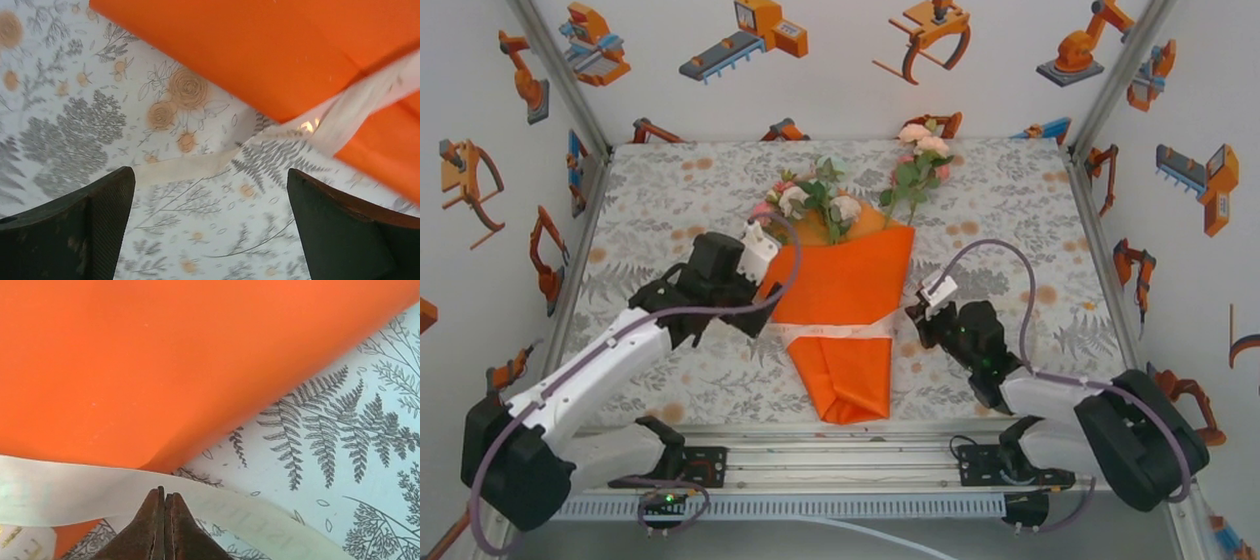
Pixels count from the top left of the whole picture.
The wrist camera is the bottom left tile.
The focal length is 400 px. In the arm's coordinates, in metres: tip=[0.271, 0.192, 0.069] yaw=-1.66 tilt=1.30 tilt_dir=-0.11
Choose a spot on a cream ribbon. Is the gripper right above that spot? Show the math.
Cream ribbon: at (16, 484)
Where the gripper would land: (164, 515)
Offset right in the picture ≈ -0.057 m
Offset up in the picture ≈ 0.006 m
Picture right, in the arm's axes = (cos(yaw), sin(yaw)) = (cos(-1.66), sin(-1.66)) = (-0.089, -0.996)
Picture up, in the arm's axes = (-sin(yaw), cos(yaw)) = (0.996, -0.089)
Move = offset right × picture right + offset up × picture up = -0.057 × (-0.089, -0.996) + 0.006 × (0.996, -0.089) = (0.011, 0.056) m
Target = tip + move = (0.271, 0.192) + (0.011, 0.056) = (0.282, 0.248) m
Distance to move = √(0.011² + 0.056²) = 0.057 m
Lined up (within 0.02 m)? 0.057 ≥ 0.02, so no
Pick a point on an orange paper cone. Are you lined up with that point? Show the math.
Orange paper cone: at (149, 328)
Where the gripper would land: (164, 515)
Offset right in the picture ≈ -0.010 m
Offset up in the picture ≈ 0.097 m
Picture right, in the arm's axes = (cos(yaw), sin(yaw)) = (cos(-1.66), sin(-1.66)) = (-0.089, -0.996)
Picture up, in the arm's axes = (-sin(yaw), cos(yaw)) = (0.996, -0.089)
Move = offset right × picture right + offset up × picture up = -0.010 × (-0.089, -0.996) + 0.097 × (0.996, -0.089) = (0.098, 0.001) m
Target = tip + move = (0.271, 0.192) + (0.098, 0.001) = (0.369, 0.193) m
Distance to move = √(0.098² + 0.001²) = 0.098 m
Lined up (within 0.02 m)? 0.098 ≥ 0.02, so no
